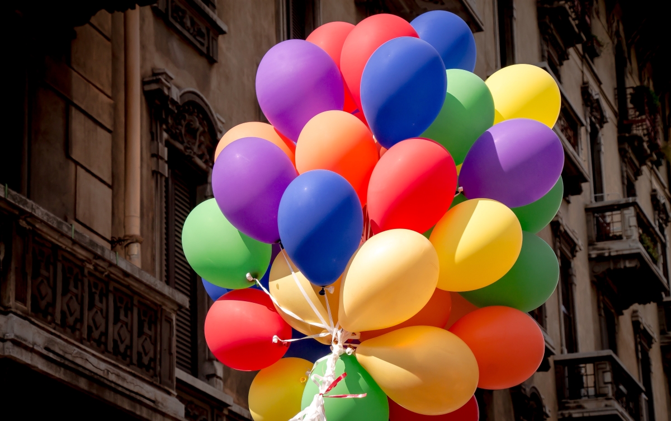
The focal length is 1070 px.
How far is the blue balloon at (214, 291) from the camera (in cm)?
695.3
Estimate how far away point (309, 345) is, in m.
6.688
